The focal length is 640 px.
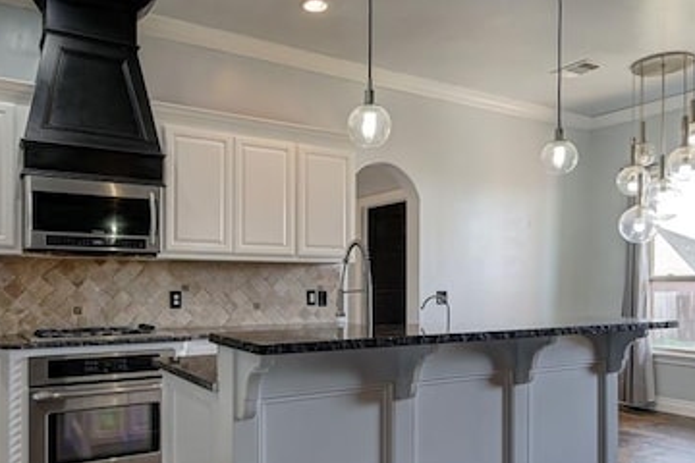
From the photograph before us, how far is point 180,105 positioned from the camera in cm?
422

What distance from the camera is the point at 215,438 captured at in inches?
77.0

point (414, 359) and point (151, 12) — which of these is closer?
point (414, 359)

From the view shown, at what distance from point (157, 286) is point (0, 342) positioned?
3.73 ft

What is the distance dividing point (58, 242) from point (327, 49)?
2379 mm

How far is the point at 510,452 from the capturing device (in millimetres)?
2427

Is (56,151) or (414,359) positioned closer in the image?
(414,359)

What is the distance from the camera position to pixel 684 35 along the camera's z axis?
4.59 meters

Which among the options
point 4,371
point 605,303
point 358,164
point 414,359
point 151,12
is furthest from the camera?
point 605,303

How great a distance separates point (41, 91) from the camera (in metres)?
3.54

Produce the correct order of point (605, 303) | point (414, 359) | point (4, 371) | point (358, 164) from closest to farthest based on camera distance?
point (414, 359), point (4, 371), point (358, 164), point (605, 303)

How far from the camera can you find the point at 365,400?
209 cm

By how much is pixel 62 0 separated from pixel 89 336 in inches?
74.7

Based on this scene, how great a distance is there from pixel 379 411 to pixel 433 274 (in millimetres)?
3410

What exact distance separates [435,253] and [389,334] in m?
3.59

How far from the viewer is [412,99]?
5.47m

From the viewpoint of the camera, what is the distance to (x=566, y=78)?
5475 mm

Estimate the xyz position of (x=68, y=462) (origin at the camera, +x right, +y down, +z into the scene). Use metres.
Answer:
(-1.47, 1.22, 3.26)

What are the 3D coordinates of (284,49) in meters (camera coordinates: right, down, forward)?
(-0.46, -1.30, 4.75)

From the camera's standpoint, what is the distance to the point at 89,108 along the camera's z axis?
3666 millimetres

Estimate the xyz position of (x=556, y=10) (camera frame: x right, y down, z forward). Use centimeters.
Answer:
(130, -136, 416)

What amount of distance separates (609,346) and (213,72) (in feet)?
10.2

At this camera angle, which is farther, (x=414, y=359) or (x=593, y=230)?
(x=593, y=230)
